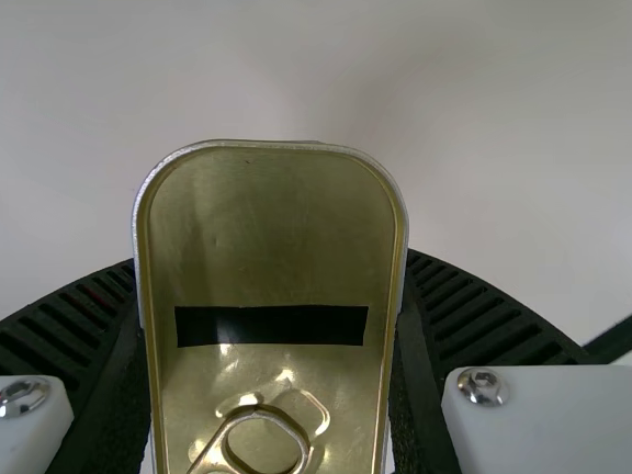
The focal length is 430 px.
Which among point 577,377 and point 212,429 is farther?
point 212,429

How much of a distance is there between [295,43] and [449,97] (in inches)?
3.47

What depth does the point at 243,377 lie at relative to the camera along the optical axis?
3.76 inches

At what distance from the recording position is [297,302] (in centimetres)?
9.4

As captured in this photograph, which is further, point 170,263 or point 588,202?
point 588,202

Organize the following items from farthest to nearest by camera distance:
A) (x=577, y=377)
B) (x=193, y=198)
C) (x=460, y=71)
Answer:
(x=460, y=71), (x=193, y=198), (x=577, y=377)

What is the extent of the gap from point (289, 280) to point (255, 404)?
2.9 cm

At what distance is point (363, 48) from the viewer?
23.0 centimetres

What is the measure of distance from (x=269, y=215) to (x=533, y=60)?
0.695 ft

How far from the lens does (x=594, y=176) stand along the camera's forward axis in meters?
0.24

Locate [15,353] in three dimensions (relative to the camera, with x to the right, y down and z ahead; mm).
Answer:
(-54, 21, 76)

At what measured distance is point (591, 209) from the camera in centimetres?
24.5

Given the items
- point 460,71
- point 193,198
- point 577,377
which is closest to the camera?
point 577,377

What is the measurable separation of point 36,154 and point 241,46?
0.423ft

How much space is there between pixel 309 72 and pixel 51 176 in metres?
0.15

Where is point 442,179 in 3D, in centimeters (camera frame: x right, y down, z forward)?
(7.1, -3.2, 24.1)

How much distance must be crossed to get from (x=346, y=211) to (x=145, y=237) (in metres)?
0.04

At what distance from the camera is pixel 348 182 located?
0.09 meters

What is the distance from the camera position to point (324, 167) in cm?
8.8

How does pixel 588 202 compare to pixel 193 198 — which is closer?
pixel 193 198

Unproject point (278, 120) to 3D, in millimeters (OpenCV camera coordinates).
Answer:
(-21, -64, 235)

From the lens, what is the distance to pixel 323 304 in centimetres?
9.4

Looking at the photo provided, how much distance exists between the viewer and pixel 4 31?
0.739 ft
